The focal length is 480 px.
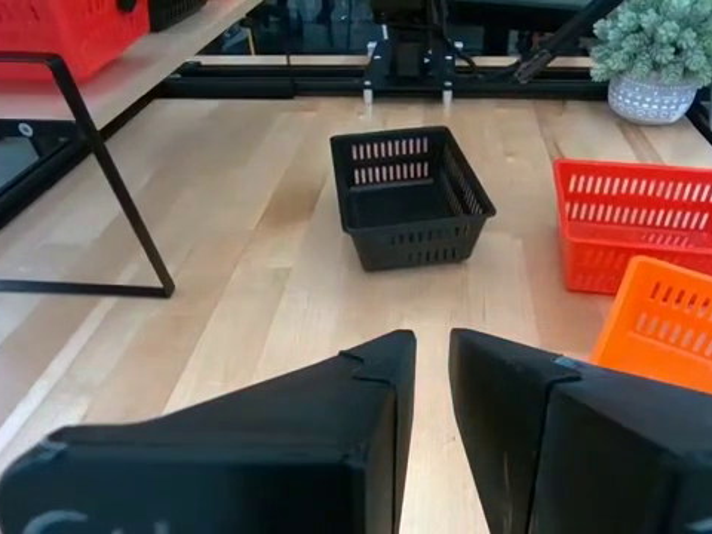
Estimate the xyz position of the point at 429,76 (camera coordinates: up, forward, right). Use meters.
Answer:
(0.257, 0.644, 0.100)

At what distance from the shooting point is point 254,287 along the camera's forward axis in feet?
1.26

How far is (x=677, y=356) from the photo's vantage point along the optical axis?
0.984 ft

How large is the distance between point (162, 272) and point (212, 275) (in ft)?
0.14

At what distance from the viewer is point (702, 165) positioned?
0.49 m

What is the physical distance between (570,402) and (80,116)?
0.30m

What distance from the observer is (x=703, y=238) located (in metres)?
0.39

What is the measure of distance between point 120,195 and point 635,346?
0.35 meters

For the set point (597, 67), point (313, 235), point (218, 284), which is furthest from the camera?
point (597, 67)

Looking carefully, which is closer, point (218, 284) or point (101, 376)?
point (101, 376)

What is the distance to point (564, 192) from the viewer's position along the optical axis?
0.40m

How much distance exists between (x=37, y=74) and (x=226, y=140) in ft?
1.00

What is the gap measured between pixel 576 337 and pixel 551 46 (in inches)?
17.72

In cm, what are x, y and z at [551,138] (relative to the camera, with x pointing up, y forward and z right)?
(15.1, 55.0, 22.9)

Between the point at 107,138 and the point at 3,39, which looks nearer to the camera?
the point at 3,39

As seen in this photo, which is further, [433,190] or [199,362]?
[433,190]

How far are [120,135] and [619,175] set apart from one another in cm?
57.1

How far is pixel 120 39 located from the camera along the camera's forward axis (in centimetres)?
35.0

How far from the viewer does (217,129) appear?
61.8 centimetres

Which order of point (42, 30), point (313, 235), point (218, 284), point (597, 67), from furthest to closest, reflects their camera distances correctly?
1. point (597, 67)
2. point (313, 235)
3. point (218, 284)
4. point (42, 30)

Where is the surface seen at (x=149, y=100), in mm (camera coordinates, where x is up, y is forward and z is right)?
(240, 710, -296)

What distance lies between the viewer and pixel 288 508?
3.6 centimetres

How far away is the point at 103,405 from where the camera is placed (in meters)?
0.31
